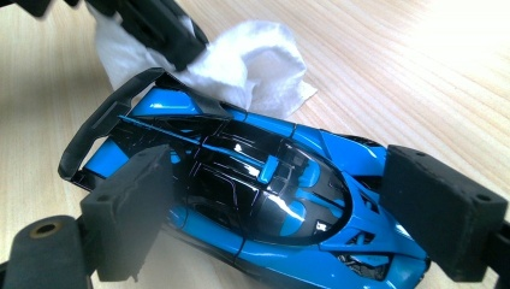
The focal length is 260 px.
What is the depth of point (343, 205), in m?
0.096
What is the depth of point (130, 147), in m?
0.112
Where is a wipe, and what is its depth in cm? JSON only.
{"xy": [270, 87], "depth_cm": 14.2}
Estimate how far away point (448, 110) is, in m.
0.146
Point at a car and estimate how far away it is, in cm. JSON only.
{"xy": [274, 207], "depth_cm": 9.3}
